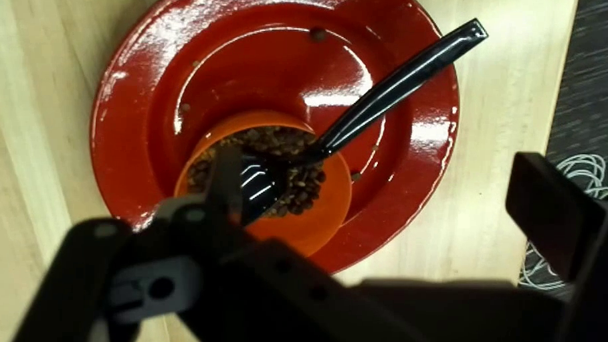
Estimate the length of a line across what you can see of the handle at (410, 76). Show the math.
True size ≈ 13.5 cm
Edge pixels: (299, 161), (480, 23)
Size in pixels = √((480 − 299)² + (161 − 23)²) = 228 px
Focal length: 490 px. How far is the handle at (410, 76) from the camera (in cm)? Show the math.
Distance from the camera = focal length × true size / size in pixels = 490 × 13.5 / 228 = 29.0 cm
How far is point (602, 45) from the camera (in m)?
1.57
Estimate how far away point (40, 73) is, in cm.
31.4
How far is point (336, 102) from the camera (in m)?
0.36
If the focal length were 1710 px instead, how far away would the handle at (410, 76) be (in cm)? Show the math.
Distance from the camera = focal length × true size / size in pixels = 1710 × 13.5 / 228 = 101.2 cm
